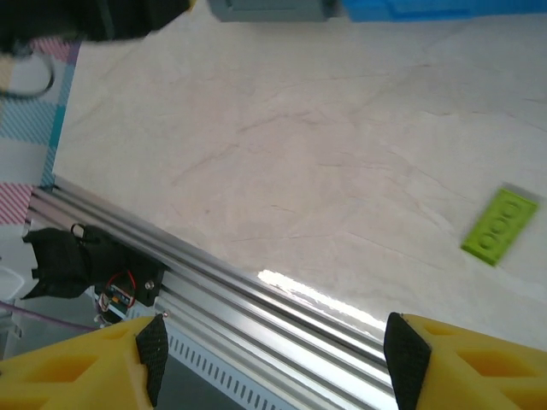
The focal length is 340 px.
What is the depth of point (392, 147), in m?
0.346
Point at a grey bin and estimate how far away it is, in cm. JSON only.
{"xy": [236, 13], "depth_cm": 39.9}
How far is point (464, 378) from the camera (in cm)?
5.8
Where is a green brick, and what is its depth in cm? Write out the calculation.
Position in the image: (509, 211)
Opposite edges: (477, 257), (520, 196)
Span in the image = √((520 - 477)² + (257 - 196)²) = 75 px
Real span ≈ 6.3 cm
Depth = focal length · real span / span in the image = 340 · 6.3 / 75 = 28.6 cm
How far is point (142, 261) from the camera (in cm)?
50.4
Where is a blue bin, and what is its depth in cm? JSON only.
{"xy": [374, 13], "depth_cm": 32.2}
